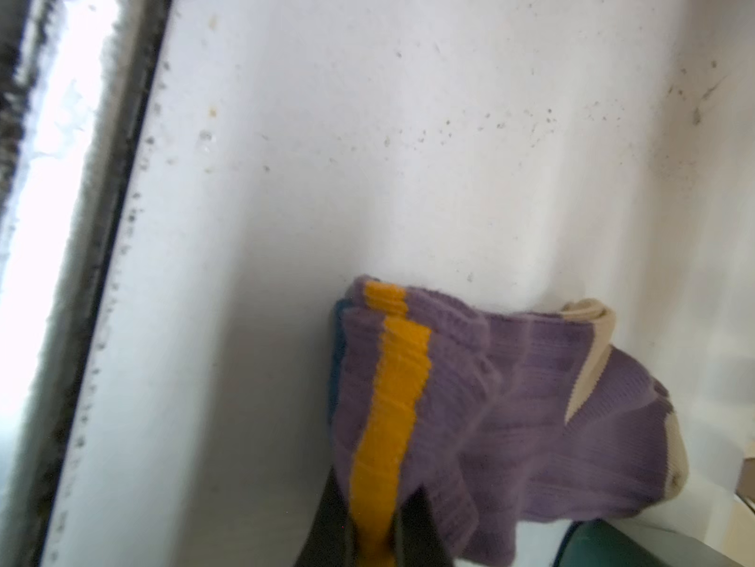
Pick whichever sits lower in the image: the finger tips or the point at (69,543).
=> the point at (69,543)
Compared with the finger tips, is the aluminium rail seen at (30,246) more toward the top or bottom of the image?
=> top
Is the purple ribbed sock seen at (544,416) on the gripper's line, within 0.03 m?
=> no
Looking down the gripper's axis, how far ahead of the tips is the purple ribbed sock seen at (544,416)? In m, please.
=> 0.027
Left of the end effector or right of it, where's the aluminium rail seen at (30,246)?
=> left
